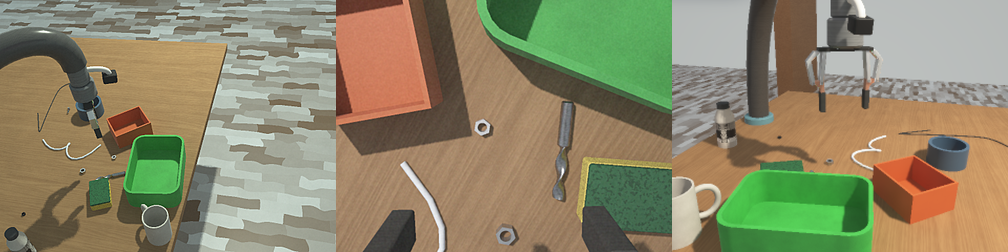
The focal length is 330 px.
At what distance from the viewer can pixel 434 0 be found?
281 millimetres

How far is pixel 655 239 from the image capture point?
32.2 cm

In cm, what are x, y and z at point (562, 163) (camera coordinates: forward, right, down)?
(29.9, 5.2, 3.3)

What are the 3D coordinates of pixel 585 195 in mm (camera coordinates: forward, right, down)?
(288, 70, 60)

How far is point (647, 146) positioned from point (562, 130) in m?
0.08

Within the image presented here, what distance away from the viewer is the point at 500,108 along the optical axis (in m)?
0.30

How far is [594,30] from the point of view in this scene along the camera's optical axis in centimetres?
28.5

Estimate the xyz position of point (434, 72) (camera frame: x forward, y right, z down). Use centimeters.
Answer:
(27.8, -5.8, -4.5)

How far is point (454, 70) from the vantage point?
0.956ft

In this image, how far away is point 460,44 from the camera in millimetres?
288

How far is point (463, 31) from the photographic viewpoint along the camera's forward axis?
0.939 feet

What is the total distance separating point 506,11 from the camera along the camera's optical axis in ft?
0.92

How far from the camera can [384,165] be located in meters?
0.30
